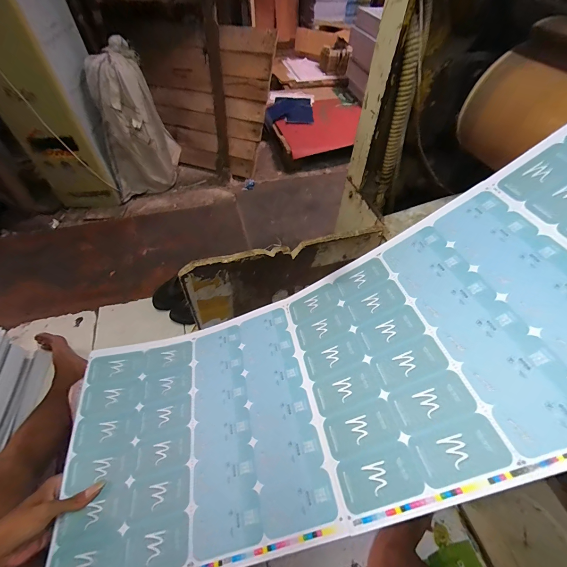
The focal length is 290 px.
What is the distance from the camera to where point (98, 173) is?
129.6 cm

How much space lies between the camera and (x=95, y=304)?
115.4cm

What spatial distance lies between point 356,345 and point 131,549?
16.10 inches

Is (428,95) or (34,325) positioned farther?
(34,325)

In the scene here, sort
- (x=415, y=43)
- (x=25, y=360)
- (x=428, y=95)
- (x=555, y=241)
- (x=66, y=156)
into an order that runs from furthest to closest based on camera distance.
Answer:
(x=66, y=156)
(x=25, y=360)
(x=428, y=95)
(x=415, y=43)
(x=555, y=241)

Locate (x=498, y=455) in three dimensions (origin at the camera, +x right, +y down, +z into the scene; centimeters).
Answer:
(23.0, 18.4, 30.5)

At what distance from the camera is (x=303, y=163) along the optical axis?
5.493ft

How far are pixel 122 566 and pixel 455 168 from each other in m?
1.040

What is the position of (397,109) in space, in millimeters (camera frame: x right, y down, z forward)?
(265, -403, 661)

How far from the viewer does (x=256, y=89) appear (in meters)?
1.379

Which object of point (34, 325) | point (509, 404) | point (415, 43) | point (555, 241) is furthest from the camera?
point (34, 325)

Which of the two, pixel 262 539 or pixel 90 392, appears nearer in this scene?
pixel 262 539

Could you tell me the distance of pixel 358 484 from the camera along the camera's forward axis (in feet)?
1.135

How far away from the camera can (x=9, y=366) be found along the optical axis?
78.7 centimetres

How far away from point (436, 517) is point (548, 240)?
0.646 meters

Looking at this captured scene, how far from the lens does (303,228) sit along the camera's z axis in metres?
1.427

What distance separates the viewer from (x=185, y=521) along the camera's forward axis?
37.9 cm

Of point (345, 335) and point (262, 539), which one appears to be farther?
point (345, 335)

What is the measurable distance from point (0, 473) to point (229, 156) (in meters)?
1.411

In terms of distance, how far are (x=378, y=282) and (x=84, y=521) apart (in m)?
0.562

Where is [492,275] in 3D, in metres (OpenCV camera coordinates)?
(0.292, -0.012, 0.398)

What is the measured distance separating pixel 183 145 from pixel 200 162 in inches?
5.41

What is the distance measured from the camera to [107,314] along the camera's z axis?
3.508 ft
